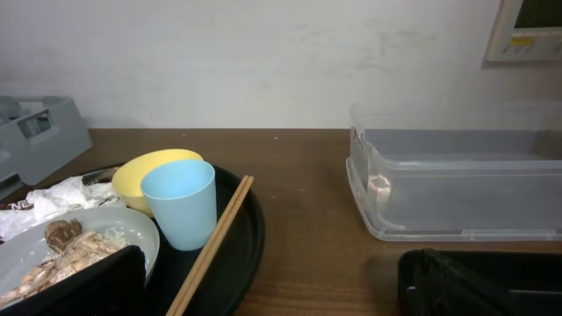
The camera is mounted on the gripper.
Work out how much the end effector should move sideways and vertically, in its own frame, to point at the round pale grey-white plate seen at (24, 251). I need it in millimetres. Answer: Left 289 millimeters, then down 159 millimeters.
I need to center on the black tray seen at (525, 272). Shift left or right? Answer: Right.
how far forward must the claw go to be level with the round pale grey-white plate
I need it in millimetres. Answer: Roughly 173 millimeters.
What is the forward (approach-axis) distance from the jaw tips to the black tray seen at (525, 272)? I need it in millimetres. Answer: Roughly 119 millimeters.
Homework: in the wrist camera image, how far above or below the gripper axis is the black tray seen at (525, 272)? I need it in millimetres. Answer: Down 130 millimeters.
